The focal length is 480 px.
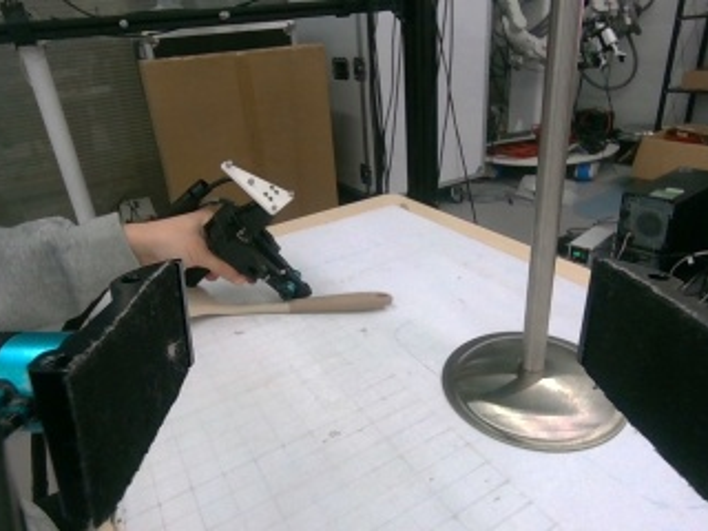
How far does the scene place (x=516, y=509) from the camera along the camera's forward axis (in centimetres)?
31.0

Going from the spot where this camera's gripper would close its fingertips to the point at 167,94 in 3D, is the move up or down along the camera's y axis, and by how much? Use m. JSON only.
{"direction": "up", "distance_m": 0.677}

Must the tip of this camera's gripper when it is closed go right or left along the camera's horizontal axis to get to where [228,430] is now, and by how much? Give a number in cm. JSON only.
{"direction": "left", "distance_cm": 10.6}

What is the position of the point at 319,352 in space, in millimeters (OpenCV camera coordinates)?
(-34, 86, 475)

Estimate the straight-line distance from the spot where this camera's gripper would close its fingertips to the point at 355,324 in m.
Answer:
0.408

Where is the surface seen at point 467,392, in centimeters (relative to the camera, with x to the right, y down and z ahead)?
(9.4, 10.5, 40.2)

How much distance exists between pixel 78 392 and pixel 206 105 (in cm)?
206.8

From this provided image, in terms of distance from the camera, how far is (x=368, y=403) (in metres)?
0.406

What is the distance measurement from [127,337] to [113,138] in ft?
9.796

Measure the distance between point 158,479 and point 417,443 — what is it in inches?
7.65

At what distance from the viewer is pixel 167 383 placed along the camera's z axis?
0.085m

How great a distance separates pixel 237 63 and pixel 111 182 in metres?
1.238

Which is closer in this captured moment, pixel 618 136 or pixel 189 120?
pixel 189 120

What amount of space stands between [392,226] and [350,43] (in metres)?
1.859

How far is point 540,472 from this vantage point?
1.096 feet

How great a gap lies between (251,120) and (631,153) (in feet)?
8.898

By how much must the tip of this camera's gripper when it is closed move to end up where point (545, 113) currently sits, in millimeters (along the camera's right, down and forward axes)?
(122, -106, 208)

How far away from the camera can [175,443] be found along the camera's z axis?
380mm

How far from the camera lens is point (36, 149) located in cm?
268.2

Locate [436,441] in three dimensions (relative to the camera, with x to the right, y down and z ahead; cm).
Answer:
(6.2, 13.2, 36.4)

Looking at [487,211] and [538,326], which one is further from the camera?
[487,211]

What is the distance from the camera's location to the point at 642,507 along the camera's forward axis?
307mm

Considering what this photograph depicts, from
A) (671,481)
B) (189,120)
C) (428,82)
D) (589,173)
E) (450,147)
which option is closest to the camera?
(671,481)

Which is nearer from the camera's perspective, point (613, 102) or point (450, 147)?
point (450, 147)

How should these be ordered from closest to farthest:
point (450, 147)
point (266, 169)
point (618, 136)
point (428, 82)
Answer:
1. point (428, 82)
2. point (266, 169)
3. point (450, 147)
4. point (618, 136)

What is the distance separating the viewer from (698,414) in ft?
0.245

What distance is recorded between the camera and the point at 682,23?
321.1 cm
